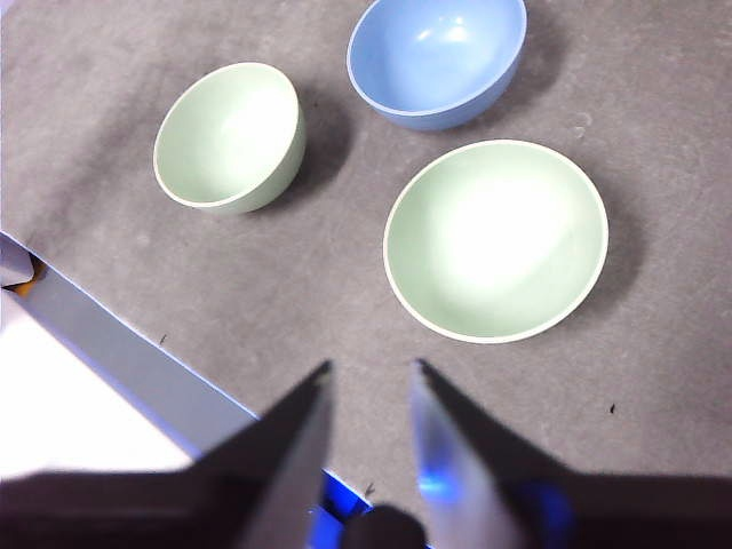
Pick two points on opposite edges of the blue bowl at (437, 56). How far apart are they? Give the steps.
Physical span ≈ 12.9 cm
Edge pixels: (347, 65), (517, 65)
Span in the image = 517 - 347 = 170 px
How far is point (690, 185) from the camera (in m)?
0.34
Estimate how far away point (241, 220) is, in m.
0.46
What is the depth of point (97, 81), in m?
0.58
